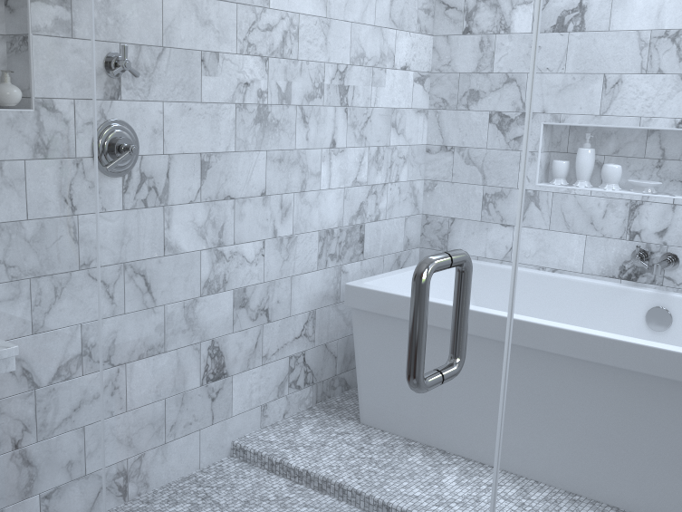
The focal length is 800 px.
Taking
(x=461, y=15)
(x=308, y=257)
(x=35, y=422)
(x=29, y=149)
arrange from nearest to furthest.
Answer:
(x=35, y=422)
(x=29, y=149)
(x=308, y=257)
(x=461, y=15)

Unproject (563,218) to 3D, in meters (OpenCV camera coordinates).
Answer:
(1.32, -0.22, 4.84)

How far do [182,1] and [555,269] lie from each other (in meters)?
2.63

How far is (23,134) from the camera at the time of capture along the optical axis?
4120mm

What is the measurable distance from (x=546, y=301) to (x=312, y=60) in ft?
6.46

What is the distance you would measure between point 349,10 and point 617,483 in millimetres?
3113

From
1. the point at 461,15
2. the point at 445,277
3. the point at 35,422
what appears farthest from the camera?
the point at 461,15

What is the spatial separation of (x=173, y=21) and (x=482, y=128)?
200 cm

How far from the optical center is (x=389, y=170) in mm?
4980

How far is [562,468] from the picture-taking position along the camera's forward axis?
3753 millimetres

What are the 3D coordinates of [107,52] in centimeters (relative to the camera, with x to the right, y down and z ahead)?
(-125, -109, 431)

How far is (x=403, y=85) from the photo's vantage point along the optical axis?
5170 millimetres

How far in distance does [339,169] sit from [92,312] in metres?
1.68

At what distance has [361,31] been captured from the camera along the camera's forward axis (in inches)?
198

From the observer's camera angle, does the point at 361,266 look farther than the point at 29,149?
Yes

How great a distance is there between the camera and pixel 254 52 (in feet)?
15.1

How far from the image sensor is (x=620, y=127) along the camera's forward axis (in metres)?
4.89

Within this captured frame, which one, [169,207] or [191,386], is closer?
[191,386]

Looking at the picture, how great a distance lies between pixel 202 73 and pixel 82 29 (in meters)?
0.67

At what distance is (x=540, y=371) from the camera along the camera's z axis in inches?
155

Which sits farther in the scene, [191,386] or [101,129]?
[101,129]

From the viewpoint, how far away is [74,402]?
371 cm

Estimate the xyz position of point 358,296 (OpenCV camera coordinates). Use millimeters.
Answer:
(91, 217, 4279)
